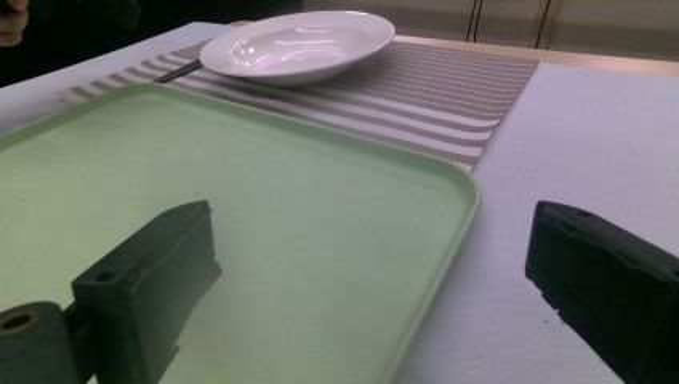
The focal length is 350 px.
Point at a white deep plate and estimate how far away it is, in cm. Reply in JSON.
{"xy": [290, 50], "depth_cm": 42.6}
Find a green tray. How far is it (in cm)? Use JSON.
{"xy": [345, 212], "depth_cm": 20.6}
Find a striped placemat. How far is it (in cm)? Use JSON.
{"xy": [423, 98], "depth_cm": 30.6}
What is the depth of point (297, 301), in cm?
16.4
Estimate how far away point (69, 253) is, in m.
0.200
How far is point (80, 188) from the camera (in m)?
0.248
